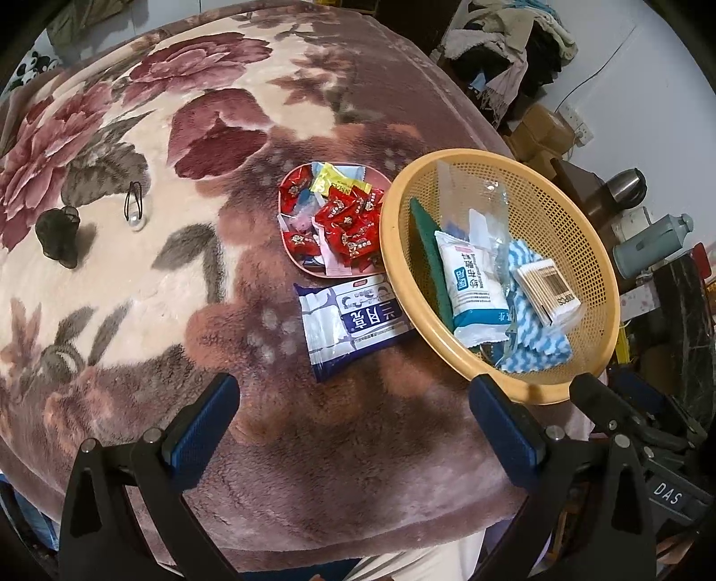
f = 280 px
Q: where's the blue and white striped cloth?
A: it's inside the yellow basket, next to a small box with a barcode.
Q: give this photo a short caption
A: sweets and a full basket on a flowery blanket
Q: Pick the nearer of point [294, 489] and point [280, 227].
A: point [294, 489]
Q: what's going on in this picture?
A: a two-jawed gripper is over a flowery plush blanket that has a plate of wrapped sweets, a blue and white packet, a yellow basket of household bits and a couple of small dark items on it.
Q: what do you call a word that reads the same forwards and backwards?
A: a palindrome
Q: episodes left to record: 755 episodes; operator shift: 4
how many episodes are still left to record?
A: 755 episodes
